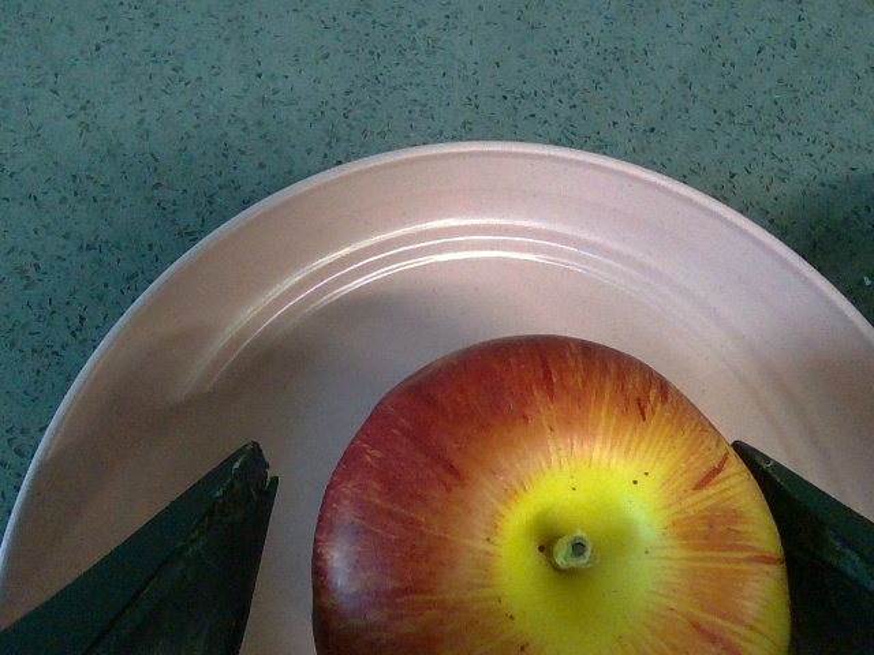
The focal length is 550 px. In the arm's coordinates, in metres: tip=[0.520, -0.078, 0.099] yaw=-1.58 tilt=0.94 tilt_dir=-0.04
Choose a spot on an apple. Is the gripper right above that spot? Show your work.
Apple: at (546, 505)
Where the gripper would land: (484, 449)
Offset right in the picture ≈ 0.004 m
Offset up in the picture ≈ -0.012 m
Picture right, in the arm's axes = (cos(yaw), sin(yaw)) = (cos(-1.58), sin(-1.58)) = (-0.009, -1.000)
Picture up, in the arm's axes = (-sin(yaw), cos(yaw)) = (1.000, -0.009)
Move = offset right × picture right + offset up × picture up = 0.004 × (-0.009, -1.000) + (-0.012) × (1.000, -0.009) = (-0.012, -0.004) m
Target = tip + move = (0.520, -0.078) + (-0.012, -0.004) = (0.508, -0.082) m
Length of the move = √((-0.012)² + (-0.004)²) = 0.013 m
Lined up (within 0.02 m)? 0.013 < 0.02, so yes
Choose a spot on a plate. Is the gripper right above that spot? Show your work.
Plate: at (409, 259)
Where the gripper would land: (484, 449)
Offset right in the picture ≈ -0.016 m
Offset up in the picture ≈ 0.057 m
Picture right, in the arm's axes = (cos(yaw), sin(yaw)) = (cos(-1.58), sin(-1.58)) = (-0.009, -1.000)
Picture up, in the arm's axes = (-sin(yaw), cos(yaw)) = (1.000, -0.009)
Move = offset right × picture right + offset up × picture up = -0.016 × (-0.009, -1.000) + 0.057 × (1.000, -0.009) = (0.057, 0.015) m
Target = tip + move = (0.520, -0.078) + (0.057, 0.015) = (0.577, -0.063) m
Length of the move = √(0.057² + 0.015²) = 0.059 m
Lined up (within 0.02 m)? 0.059 ≥ 0.02, so no
